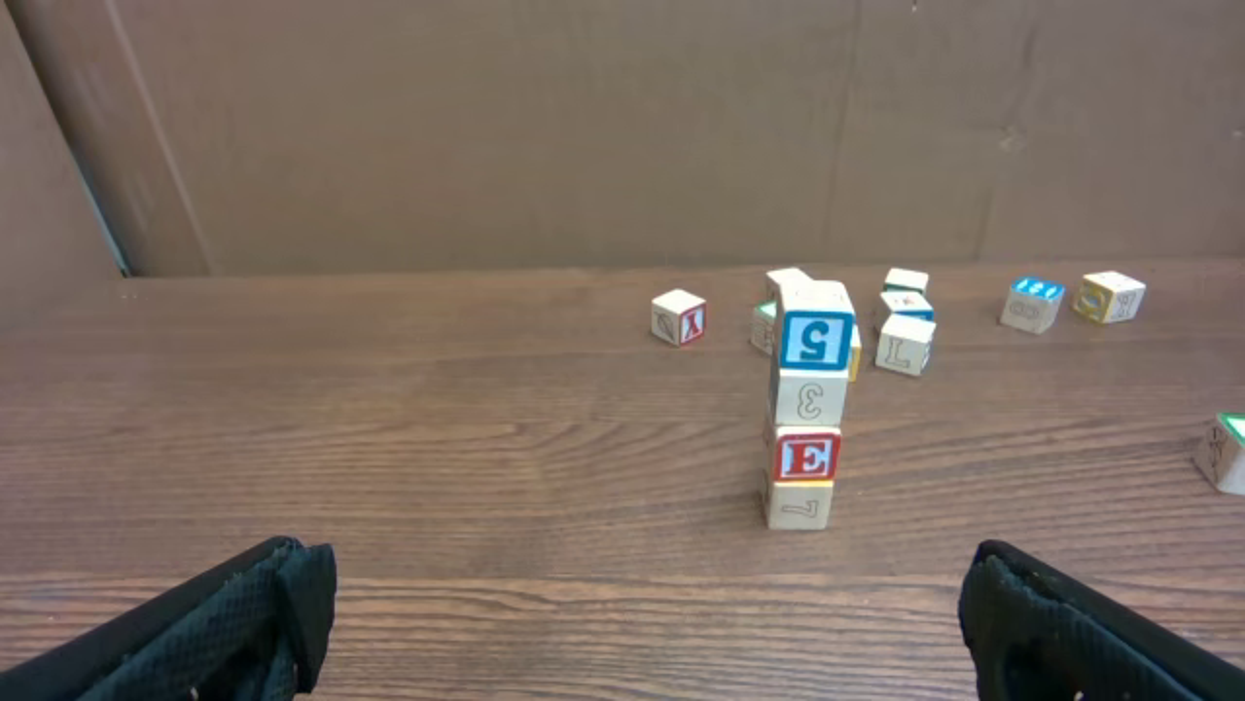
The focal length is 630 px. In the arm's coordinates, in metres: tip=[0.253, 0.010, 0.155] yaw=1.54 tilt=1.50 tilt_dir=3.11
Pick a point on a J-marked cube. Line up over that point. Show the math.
J-marked cube: at (675, 308)
Going straight down, the gripper lands: below the image
Offset right in the image ≈ 0.035 m
Offset up in the image ≈ 0.359 m
Image right, in the arm's axes = (cos(yaw), sin(yaw)) = (cos(1.54), sin(1.54)) = (0.031, 1.000)
Image up, in the arm's axes = (-sin(yaw), cos(yaw)) = (-1.000, 0.031)
Move = offset right × image right + offset up × image up = 0.035 × (0.031, 1.000) + 0.359 × (-1.000, 0.031) = (-0.358, 0.046) m
Goal = tip + move = (0.253, 0.010) + (-0.358, 0.046) = (-0.105, 0.056) m
Distance to move = √((-0.358)² + 0.046²) = 0.361 m
Lined up before moving (within 0.02 m)? 0.361 ≥ 0.02, so no
